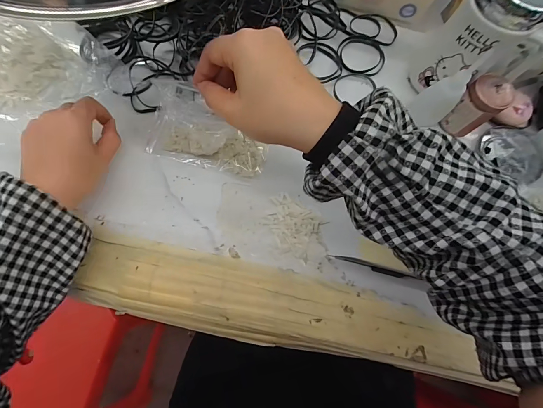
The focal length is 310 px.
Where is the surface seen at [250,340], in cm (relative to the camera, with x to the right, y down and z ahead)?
(-2.3, 14.2, 32.2)

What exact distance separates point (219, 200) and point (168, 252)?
0.081m

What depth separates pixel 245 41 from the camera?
21.4 centimetres

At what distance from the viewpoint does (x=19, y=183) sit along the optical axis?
0.763ft

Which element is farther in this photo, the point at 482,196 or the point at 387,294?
the point at 387,294

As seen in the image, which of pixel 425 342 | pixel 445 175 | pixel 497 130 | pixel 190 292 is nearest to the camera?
pixel 445 175

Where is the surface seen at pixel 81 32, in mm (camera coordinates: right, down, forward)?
(-245, -219, 372)

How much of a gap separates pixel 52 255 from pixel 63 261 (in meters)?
0.011

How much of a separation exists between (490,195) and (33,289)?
13.93 inches

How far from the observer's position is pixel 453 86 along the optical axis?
0.366 meters

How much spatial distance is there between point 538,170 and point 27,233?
563 millimetres

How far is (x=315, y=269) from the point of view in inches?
13.55

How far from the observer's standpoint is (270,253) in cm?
33.8

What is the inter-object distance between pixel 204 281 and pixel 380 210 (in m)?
0.185

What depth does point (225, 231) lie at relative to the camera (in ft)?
1.119

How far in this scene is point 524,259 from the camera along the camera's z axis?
0.210 metres

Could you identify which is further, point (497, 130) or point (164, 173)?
point (497, 130)

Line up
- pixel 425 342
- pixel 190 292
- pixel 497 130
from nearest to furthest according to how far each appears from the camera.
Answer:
1. pixel 190 292
2. pixel 425 342
3. pixel 497 130

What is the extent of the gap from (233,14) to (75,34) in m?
0.203

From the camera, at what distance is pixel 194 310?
308 mm

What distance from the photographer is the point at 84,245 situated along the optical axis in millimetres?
268

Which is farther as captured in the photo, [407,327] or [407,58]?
[407,58]

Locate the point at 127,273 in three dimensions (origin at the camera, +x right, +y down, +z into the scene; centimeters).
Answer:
(-14.9, 7.2, 30.3)
